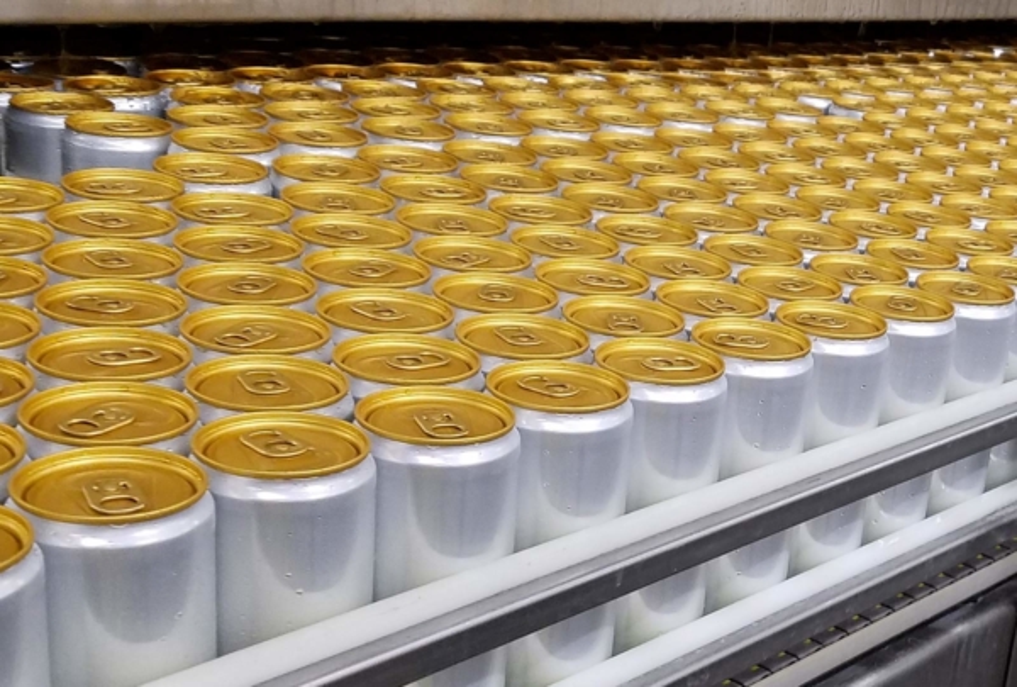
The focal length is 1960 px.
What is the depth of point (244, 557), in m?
0.581
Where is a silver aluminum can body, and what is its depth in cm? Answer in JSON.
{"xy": [290, 552], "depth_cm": 58.2}
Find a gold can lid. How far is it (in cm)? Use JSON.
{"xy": [109, 485], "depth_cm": 57.0}
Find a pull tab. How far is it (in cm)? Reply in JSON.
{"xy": [97, 423], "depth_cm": 60.2}
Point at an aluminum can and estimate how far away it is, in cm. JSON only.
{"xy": [668, 462], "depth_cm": 68.3}
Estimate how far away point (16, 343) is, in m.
0.640
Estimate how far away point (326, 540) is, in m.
0.585
